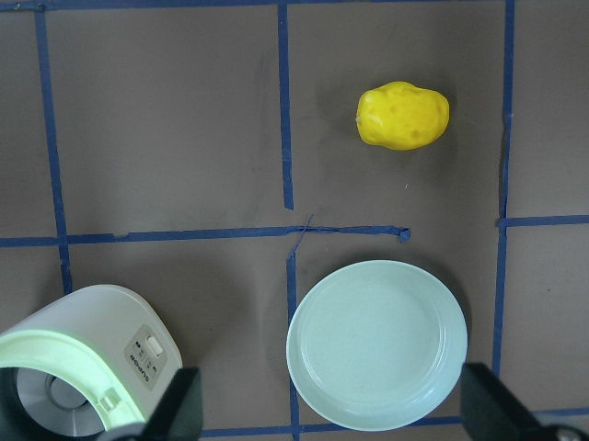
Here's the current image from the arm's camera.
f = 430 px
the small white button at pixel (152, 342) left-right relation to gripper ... left
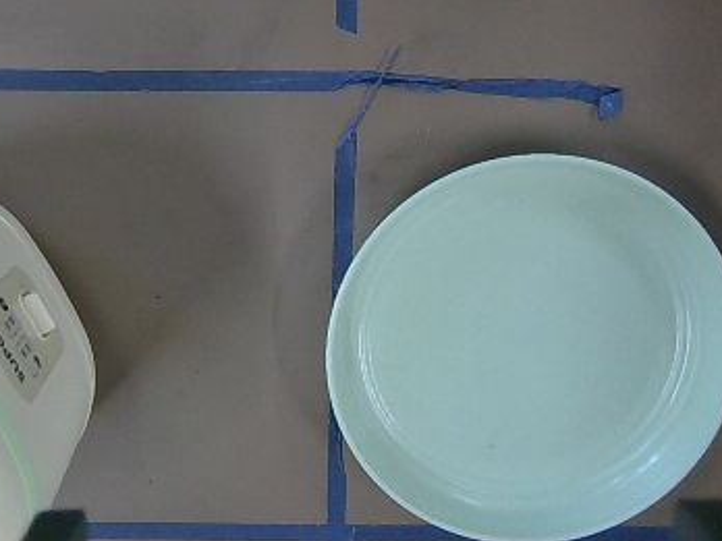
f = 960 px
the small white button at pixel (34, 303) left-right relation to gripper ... left
